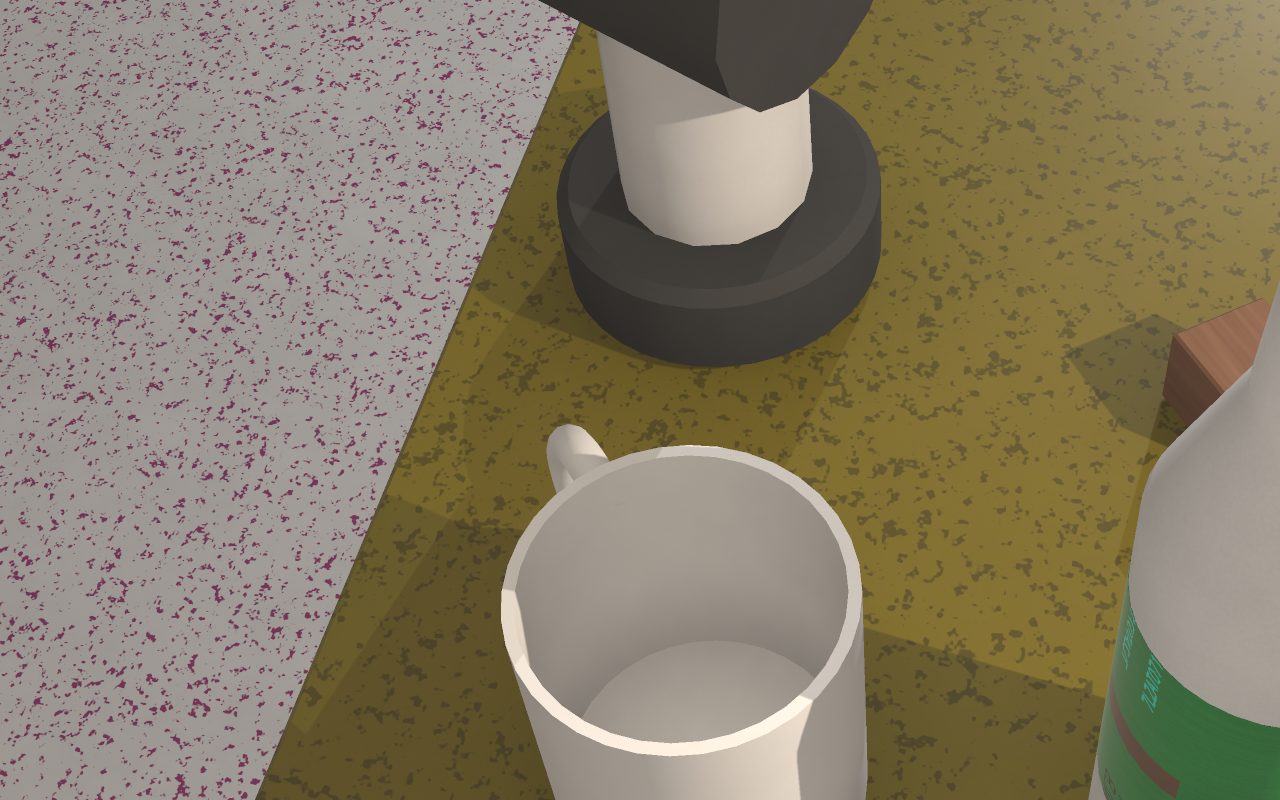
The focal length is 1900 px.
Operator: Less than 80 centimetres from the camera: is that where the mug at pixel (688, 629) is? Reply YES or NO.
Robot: YES
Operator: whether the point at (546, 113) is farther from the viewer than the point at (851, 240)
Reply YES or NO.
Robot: YES
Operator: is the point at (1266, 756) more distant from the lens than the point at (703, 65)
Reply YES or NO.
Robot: NO
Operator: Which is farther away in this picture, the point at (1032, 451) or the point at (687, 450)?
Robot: the point at (1032, 451)
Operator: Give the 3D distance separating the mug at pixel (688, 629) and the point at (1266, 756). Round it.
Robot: 18 centimetres
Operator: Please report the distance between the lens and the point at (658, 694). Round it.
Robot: 50 centimetres
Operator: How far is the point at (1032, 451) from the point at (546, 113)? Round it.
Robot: 21 centimetres
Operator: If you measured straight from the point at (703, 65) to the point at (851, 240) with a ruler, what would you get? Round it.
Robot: 10 centimetres
